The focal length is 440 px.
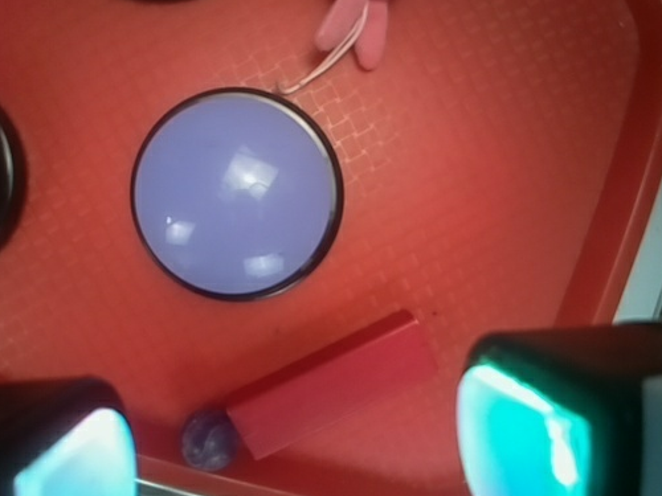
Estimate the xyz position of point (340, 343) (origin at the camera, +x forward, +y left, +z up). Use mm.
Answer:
(192, -4, -42)

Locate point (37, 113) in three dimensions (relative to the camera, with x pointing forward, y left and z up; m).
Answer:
(0.170, 0.123, 0.057)

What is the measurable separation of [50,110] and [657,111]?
0.264 metres

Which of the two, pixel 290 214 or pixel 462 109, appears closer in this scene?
pixel 290 214

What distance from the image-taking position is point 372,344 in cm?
18.4

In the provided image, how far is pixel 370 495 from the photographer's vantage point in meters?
0.201

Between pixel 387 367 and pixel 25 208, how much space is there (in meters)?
0.168

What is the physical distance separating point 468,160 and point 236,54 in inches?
4.25

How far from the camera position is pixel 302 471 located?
0.650 ft

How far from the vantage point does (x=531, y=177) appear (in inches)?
7.75

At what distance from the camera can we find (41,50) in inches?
6.61

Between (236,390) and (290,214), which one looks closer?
(290,214)

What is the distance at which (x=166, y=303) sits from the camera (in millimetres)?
185

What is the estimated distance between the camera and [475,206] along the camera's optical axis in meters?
0.195

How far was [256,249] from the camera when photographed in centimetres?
15.3

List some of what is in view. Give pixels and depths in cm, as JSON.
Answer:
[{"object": "purple button", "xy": [238, 192], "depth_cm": 14.9}]

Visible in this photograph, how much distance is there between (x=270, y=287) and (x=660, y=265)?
0.196m
